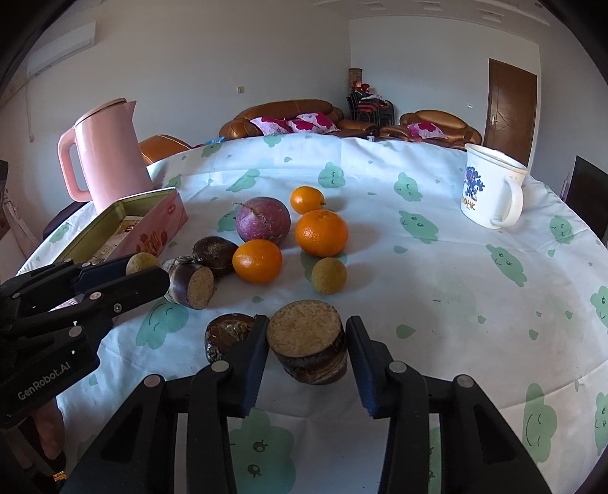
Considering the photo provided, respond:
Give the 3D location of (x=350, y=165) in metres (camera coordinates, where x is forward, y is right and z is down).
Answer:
(0.353, 0.071, -0.156)

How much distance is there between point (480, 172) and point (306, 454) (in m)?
0.325

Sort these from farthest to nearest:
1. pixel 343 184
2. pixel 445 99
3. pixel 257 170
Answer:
pixel 445 99, pixel 257 170, pixel 343 184

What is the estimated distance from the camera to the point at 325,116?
276.4 cm

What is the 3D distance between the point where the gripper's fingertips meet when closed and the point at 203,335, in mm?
81

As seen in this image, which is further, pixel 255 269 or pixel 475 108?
pixel 475 108

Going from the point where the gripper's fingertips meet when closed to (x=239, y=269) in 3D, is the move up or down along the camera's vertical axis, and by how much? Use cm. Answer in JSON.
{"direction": "up", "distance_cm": 3.0}

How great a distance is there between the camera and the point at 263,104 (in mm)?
2449

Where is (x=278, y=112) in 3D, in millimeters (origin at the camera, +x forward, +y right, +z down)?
(2485, -352, -1871)

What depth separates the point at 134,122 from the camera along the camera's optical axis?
152.4 cm

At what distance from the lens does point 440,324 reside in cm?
14.5

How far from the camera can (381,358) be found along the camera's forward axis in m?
0.083

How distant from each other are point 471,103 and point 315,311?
168.90 inches

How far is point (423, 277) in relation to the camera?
0.597 feet

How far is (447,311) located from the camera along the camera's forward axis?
153 mm

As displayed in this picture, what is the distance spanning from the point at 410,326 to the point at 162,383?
0.150 metres

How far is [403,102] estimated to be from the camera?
3114mm

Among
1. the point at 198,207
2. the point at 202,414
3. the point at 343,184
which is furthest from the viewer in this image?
the point at 343,184

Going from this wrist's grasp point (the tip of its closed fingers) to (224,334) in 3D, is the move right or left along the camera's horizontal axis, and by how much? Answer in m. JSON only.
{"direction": "left", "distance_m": 0.050}

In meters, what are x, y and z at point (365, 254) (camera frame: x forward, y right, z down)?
(0.210, 0.054, -0.007)

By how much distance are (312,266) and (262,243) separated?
49 millimetres

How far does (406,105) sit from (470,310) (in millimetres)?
4361

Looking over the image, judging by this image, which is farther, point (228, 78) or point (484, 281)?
point (228, 78)

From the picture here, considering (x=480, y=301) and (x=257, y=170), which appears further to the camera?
(x=257, y=170)

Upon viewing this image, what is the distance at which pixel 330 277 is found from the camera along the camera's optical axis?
6.63 inches

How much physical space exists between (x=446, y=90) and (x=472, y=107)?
1.692ft

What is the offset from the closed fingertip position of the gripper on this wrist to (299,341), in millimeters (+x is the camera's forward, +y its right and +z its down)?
(-28, -5, -1)
